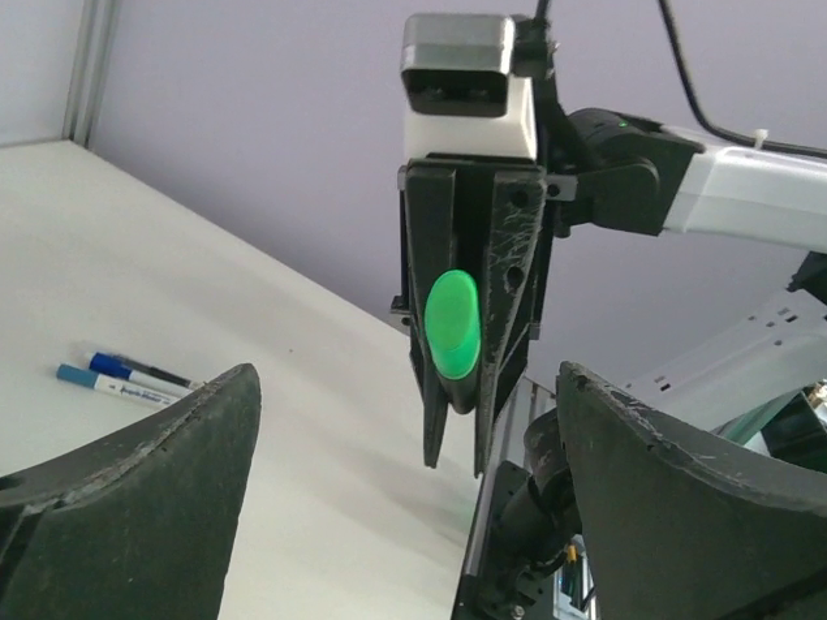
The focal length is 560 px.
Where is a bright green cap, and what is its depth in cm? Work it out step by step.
Location: (451, 315)
Edges: (425, 327), (480, 323)
Apparent span = √((480 - 425)² + (327 - 323)²) = 55 px
Physical span ≈ 1.8 cm
Depth = focal length × physical span / apparent span = 560 × 1.8 / 55 = 18.3 cm
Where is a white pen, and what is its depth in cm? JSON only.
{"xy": [87, 379], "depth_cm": 45.6}
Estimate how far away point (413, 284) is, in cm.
24.7
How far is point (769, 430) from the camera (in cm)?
83.4
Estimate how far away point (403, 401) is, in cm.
64.1
